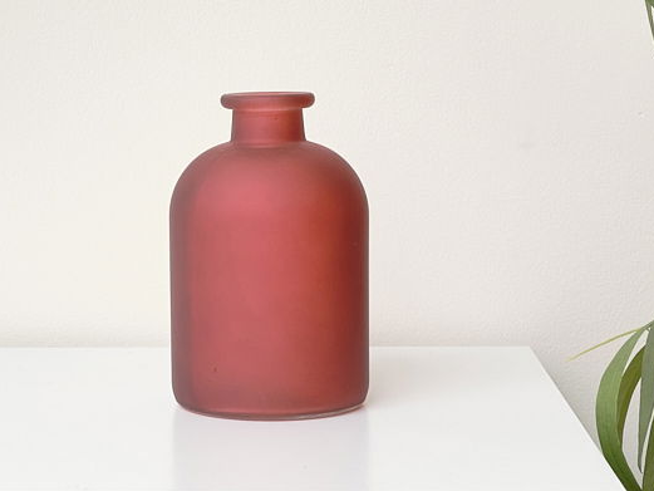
**Question:** Is it the case that the red frosted glass bottle vase is closer to the camera than the surface at [551, 259]? (yes/no)
**Answer:** Yes.

**Question:** Which of the vase rim and the surface at [511, 204] is the camera farther from?
**Answer:** The surface at [511, 204].

**Question:** How far back from the lens is the surface at [550, 322]?
**Answer:** 1.39 m.

**Question:** What's the distance to the surface at [613, 225] from the camera position?
**Answer:** 1.39 m.

**Question:** Taking depth into account, what's the distance between the red frosted glass bottle vase @ [269, 271] and the vase rim @ [266, 101]?
**Answer:** 0.10 m.

